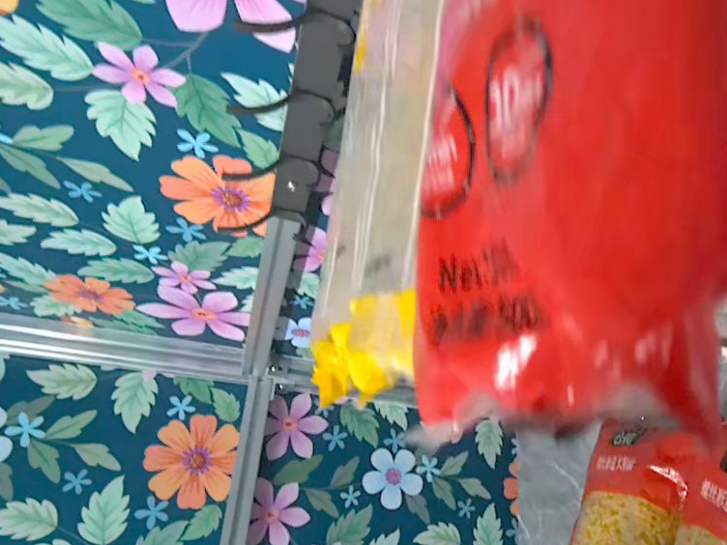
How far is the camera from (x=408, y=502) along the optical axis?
1.001m

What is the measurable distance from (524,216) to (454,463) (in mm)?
1009

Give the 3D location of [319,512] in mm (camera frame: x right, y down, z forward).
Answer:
(-55, 324, 973)

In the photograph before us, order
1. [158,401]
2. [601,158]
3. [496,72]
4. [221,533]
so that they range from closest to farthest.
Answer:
1. [601,158]
2. [496,72]
3. [221,533]
4. [158,401]

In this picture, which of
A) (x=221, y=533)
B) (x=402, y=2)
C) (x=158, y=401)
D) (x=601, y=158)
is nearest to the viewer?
(x=601, y=158)

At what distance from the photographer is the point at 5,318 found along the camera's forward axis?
985 mm

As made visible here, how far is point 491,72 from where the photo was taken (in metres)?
0.101

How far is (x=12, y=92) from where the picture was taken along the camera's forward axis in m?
0.651

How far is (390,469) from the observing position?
102.1cm

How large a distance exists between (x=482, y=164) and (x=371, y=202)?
13.8 cm

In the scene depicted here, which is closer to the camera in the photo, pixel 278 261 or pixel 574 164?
pixel 574 164

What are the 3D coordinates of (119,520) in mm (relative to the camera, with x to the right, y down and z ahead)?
(-285, 295, 926)

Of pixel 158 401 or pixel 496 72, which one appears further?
pixel 158 401

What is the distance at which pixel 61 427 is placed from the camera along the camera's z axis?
96.9 centimetres

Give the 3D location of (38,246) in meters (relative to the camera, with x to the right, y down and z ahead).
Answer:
(-0.319, -0.018, 0.842)

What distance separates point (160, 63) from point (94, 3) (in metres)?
0.054

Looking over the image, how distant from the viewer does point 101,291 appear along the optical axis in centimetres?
91.2

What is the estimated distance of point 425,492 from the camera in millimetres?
1013

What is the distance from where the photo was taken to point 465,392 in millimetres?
106

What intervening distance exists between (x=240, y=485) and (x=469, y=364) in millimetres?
900

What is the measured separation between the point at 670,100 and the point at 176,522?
963mm

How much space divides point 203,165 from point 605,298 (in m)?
0.657
